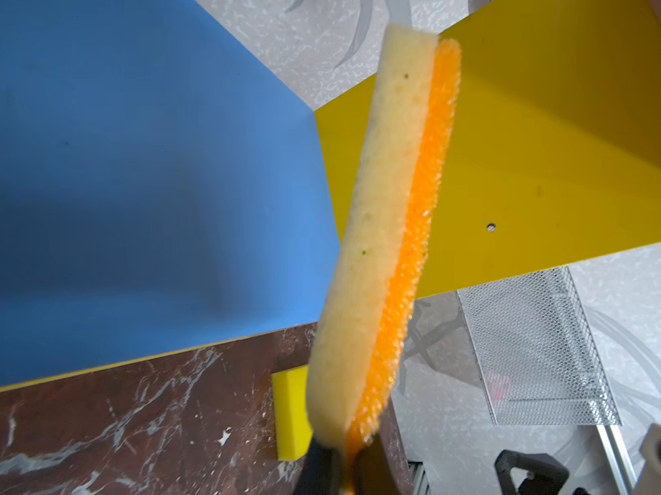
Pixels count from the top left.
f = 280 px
Tell me the distance from the viewpoint to the blue board at (x=124, y=171). Reply in plain English.
The distance from the camera to the blue board at (x=124, y=171) is 11.9 centimeters.
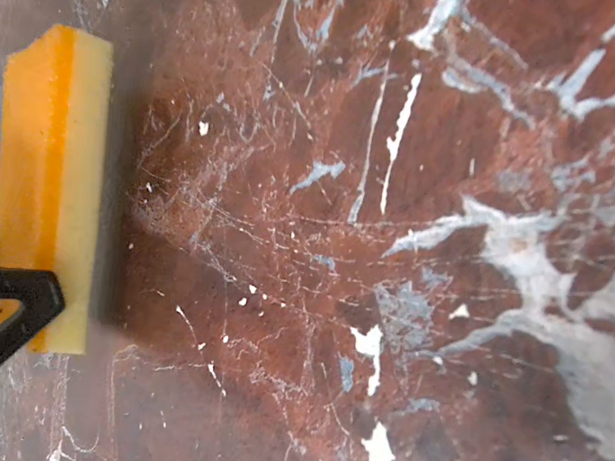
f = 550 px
Tell me the distance from the viewpoint to point (x=15, y=81). Reply in plain English.
The distance from the camera to point (x=15, y=81) is 25.3 centimeters.
